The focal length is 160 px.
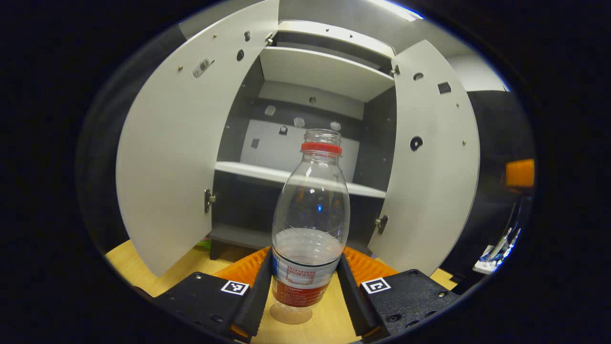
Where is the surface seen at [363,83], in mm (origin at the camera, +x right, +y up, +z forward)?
(227, 397, 459)

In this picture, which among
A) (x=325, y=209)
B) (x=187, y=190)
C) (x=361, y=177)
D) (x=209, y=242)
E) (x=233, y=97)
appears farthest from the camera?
(x=361, y=177)

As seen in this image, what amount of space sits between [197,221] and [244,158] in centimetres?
39.1

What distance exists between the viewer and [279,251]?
0.098m

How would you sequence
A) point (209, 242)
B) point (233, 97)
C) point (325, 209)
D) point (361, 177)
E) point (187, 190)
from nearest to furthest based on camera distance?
point (325, 209) < point (187, 190) < point (233, 97) < point (209, 242) < point (361, 177)

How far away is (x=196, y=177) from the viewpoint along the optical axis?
243 millimetres

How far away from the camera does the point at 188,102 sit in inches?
6.06

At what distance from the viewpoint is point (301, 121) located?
23.66 inches

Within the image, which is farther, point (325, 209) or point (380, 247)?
point (380, 247)

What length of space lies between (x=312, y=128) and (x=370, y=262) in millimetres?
596

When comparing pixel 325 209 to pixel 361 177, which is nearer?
pixel 325 209

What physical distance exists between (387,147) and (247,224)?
520mm

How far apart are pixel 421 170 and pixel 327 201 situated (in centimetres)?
30.8

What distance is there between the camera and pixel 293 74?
19.40 inches

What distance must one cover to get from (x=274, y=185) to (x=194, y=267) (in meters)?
0.447

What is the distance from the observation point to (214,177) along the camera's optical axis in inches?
12.76

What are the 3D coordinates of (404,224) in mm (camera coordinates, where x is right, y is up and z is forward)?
(234, -135, 286)

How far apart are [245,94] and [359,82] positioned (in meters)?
0.421

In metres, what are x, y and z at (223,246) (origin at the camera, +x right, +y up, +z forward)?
(-0.272, -0.275, 0.404)

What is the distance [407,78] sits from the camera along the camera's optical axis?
0.306 m

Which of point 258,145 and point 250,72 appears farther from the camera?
point 258,145

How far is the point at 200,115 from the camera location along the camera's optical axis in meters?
0.203

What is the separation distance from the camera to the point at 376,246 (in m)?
0.351
